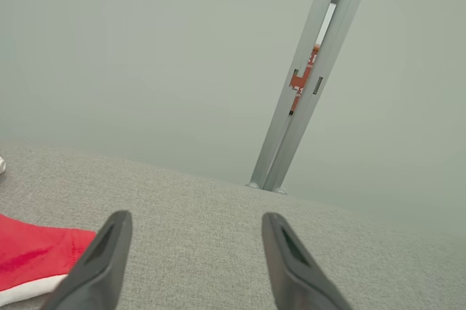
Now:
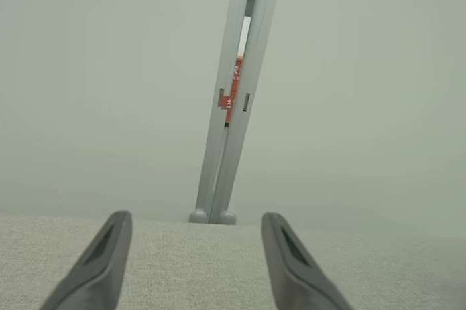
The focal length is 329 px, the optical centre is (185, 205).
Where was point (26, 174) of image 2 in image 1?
[104, 126]
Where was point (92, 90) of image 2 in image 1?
[176, 56]
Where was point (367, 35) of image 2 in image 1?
[452, 34]
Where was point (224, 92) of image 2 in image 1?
[297, 73]
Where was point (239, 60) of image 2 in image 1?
[316, 49]
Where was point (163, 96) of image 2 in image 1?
[239, 70]
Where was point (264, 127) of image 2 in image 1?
[331, 112]
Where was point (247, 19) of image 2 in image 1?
[332, 6]
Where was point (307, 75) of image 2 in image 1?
[384, 67]
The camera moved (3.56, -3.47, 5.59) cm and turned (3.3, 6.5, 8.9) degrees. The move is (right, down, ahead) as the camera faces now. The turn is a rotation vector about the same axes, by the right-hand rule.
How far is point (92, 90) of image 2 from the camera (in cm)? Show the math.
Same point in image 1: (176, 56)
Lens distortion: small
With the camera's turn undone = (176, 56) rotated by (-3.3, -6.5, -8.9) degrees = (118, 82)
Disparity in x = 118 - 92 = 26 px
Pixels from centre = 118 - 185 = -67 px
Depth = (focal length * move right - pixels from centre * move ahead) / disparity = (329 * 3.56 - (-67) * 5.59) / 26 = (1171.24 - (-374.53)) / 26 = 1545.77 / 26 = 59.5 cm
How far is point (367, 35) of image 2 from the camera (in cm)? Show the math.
Same point in image 1: (452, 34)
Lens distortion: too large to triangulate
Depth by eye ~ 61.6 cm
